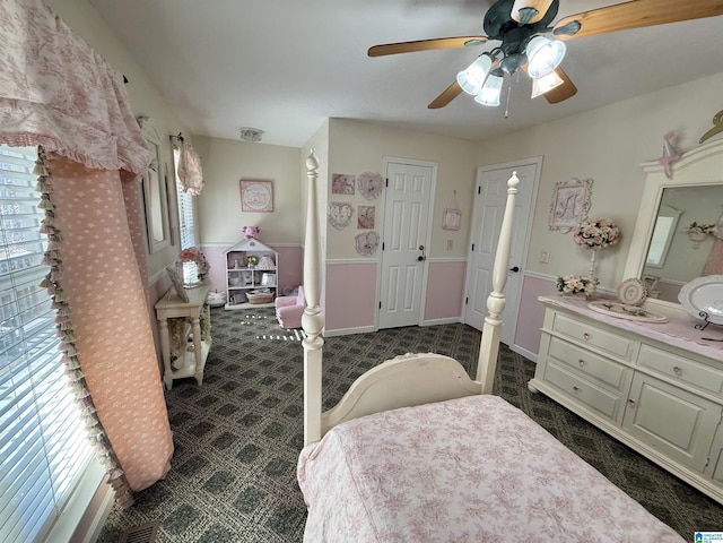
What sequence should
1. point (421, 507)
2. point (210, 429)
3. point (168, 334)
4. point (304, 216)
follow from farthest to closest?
point (304, 216) > point (168, 334) > point (210, 429) > point (421, 507)

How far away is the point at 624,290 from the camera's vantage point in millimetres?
2082

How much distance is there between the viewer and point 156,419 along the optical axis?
4.72ft

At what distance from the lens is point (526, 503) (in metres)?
0.89

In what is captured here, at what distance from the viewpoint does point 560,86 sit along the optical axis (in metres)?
1.39

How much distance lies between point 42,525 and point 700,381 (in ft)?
9.95

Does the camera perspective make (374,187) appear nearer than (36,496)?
No

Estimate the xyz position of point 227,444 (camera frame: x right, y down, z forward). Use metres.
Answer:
(-0.85, 1.09, 1.78)

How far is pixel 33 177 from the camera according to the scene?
1.01m

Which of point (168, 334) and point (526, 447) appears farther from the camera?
point (168, 334)

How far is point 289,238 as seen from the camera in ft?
15.3

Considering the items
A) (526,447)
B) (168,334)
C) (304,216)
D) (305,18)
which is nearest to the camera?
(526,447)

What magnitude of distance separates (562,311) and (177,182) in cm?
391

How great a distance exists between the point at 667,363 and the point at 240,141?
4969 mm

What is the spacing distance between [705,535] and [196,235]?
197 inches

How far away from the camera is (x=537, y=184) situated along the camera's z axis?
2.88 m

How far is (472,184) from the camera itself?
12.1 ft

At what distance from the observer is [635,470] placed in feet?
5.62

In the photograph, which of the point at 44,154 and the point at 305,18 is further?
the point at 305,18

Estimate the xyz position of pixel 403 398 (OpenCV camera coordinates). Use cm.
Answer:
(21, 63, 139)

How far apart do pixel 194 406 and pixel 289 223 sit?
10.1 feet

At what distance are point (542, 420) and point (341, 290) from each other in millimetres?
2183

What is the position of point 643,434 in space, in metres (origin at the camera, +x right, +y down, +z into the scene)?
(1.77, 1.03, 1.77)
